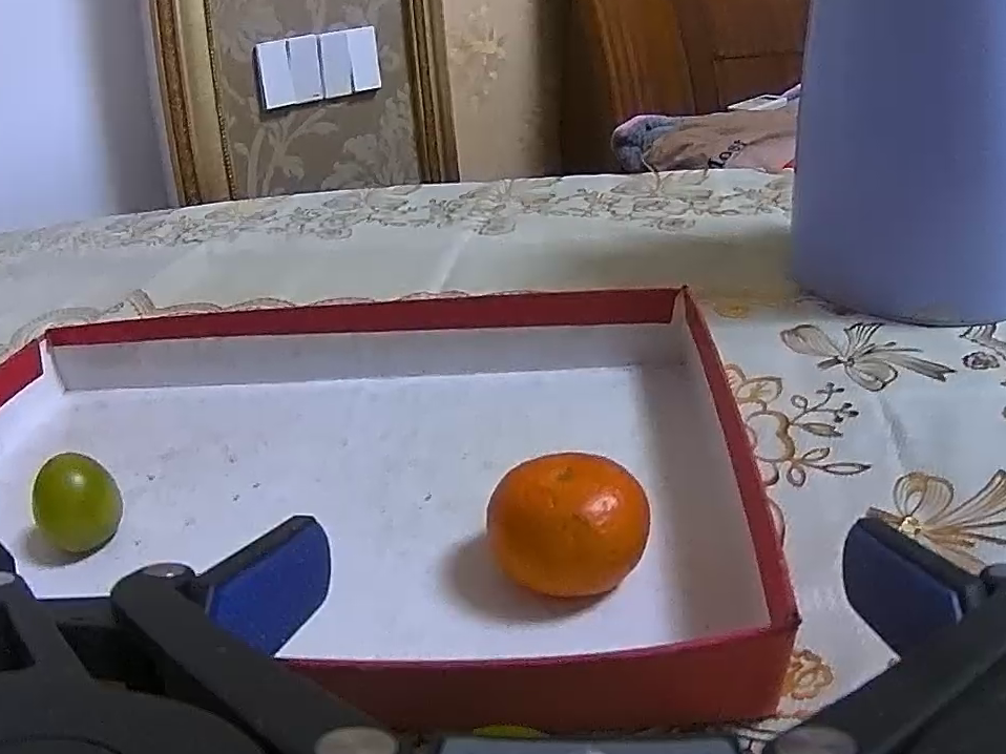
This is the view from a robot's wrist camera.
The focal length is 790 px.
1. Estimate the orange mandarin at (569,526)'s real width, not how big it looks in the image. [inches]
1.7 inches
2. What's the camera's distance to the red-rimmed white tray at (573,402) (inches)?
12.1 inches
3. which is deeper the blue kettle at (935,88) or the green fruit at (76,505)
the blue kettle
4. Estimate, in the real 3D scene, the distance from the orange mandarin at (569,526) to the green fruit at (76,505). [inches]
6.6 inches
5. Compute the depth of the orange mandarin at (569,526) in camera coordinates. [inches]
7.8 inches
